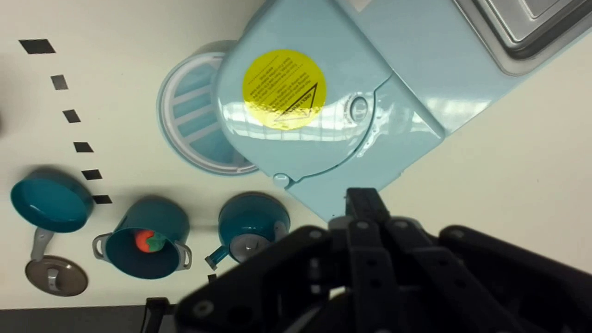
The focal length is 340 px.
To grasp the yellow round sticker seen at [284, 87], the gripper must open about 6 cm.
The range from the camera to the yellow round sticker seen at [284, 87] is 26 cm.
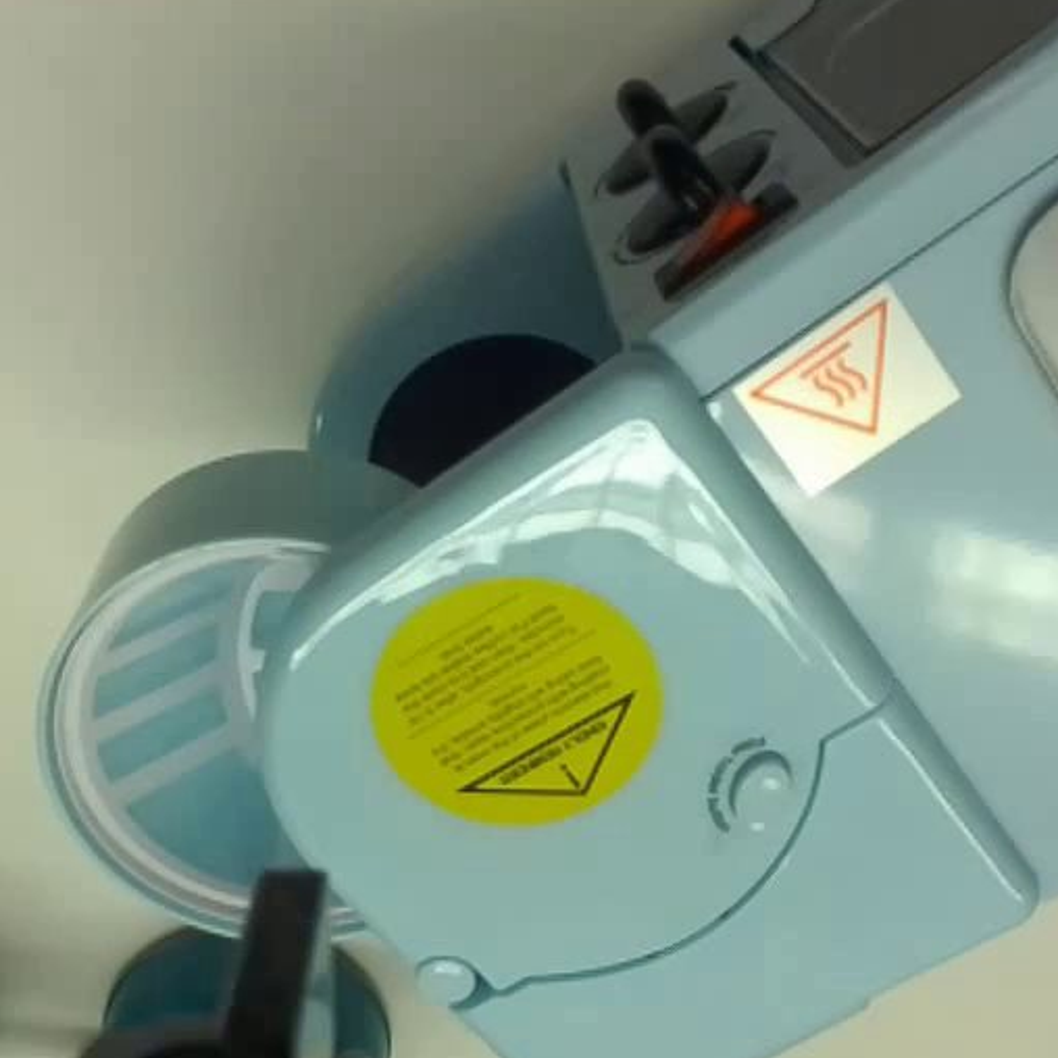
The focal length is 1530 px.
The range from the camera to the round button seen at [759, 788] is 35 cm.
